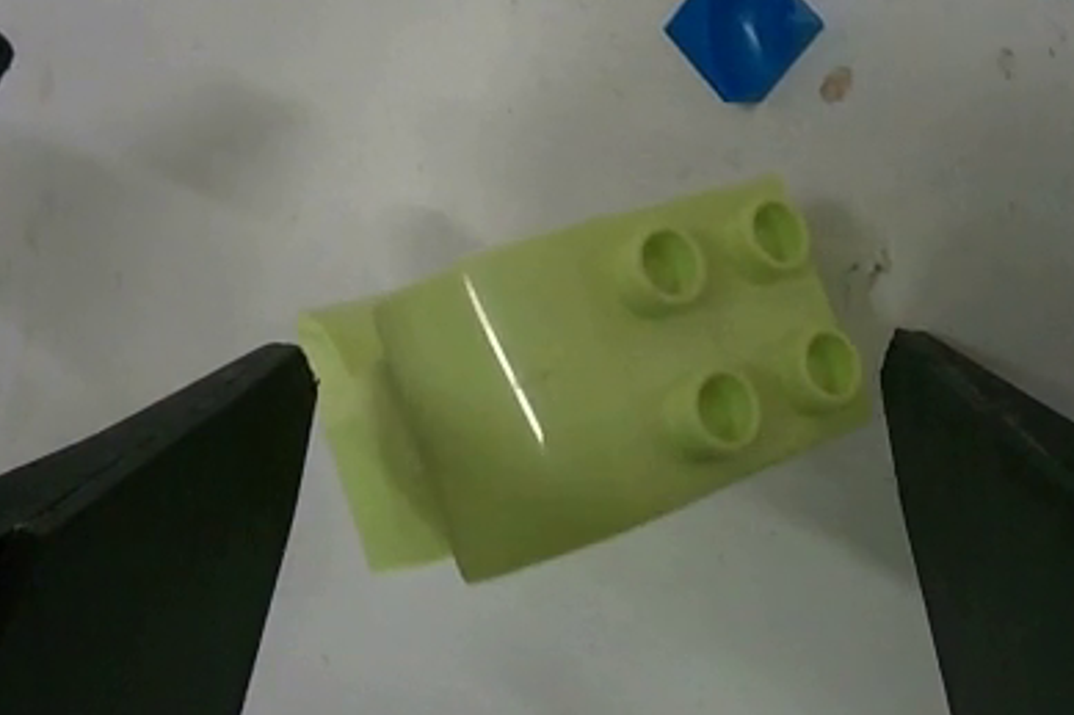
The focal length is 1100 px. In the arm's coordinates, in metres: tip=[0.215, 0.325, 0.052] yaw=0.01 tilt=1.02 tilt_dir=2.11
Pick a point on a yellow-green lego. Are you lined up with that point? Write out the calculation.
Yellow-green lego: at (578, 409)
Where the gripper would land if lowered straight down: (596, 361)
Offset right in the picture ≈ 0.022 m
Offset up in the picture ≈ 0.002 m
Picture right, in the arm's axes = (cos(yaw), sin(yaw)) = (cos(0.01), sin(0.01)) = (1.000, 0.010)
Picture up, in the arm's axes = (-sin(yaw), cos(yaw)) = (-0.010, 1.000)
Move = offset right × picture right + offset up × picture up = 0.022 × (1.000, 0.010) + 0.002 × (-0.010, 1.000) = (0.022, 0.002) m
Goal = tip + move = (0.215, 0.325) + (0.022, 0.002) = (0.237, 0.327) m
Length of the move = √(0.022² + 0.002²) = 0.022 m
Lined up (within 0.02 m)? 0.022 ≥ 0.02, so no
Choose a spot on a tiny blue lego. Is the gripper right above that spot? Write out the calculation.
Tiny blue lego: at (741, 20)
Where the gripper would land if lowered straight down: (596, 361)
Offset right in the picture ≈ 0.009 m
Offset up in the picture ≈ 0.048 m
Picture right, in the arm's axes = (cos(yaw), sin(yaw)) = (cos(0.01), sin(0.01)) = (1.000, 0.010)
Picture up, in the arm's axes = (-sin(yaw), cos(yaw)) = (-0.010, 1.000)
Move = offset right × picture right + offset up × picture up = 0.009 × (1.000, 0.010) + 0.048 × (-0.010, 1.000) = (0.009, 0.048) m
Goal = tip + move = (0.215, 0.325) + (0.009, 0.048) = (0.224, 0.373) m
Length of the move = √(0.009² + 0.048²) = 0.049 m
Lined up (within 0.02 m)? 0.049 ≥ 0.02, so no
